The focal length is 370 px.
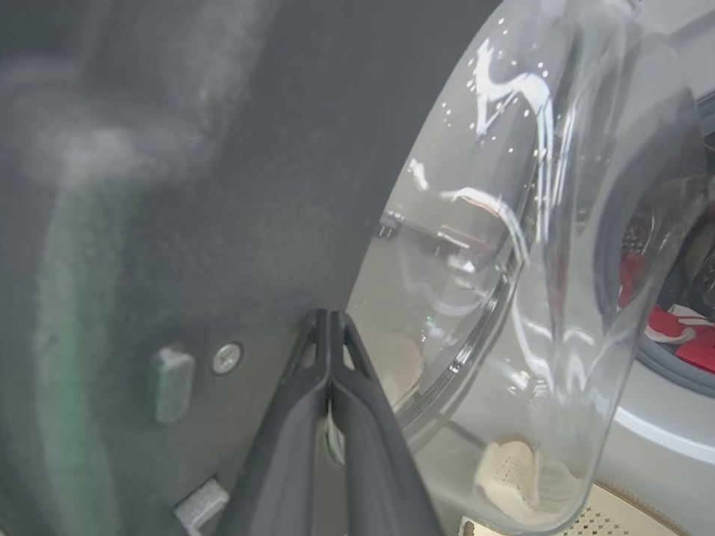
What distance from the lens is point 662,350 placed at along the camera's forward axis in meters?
0.405

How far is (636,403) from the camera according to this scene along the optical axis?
435 mm

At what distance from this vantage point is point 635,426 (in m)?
0.434

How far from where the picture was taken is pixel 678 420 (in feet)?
1.360

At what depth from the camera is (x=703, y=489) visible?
0.411 meters

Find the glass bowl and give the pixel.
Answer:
(528, 261)

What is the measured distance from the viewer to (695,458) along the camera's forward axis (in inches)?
16.02

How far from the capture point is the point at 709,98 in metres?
0.314

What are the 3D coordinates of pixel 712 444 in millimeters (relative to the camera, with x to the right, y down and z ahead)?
(382, 190, 402)

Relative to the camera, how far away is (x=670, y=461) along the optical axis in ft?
1.383
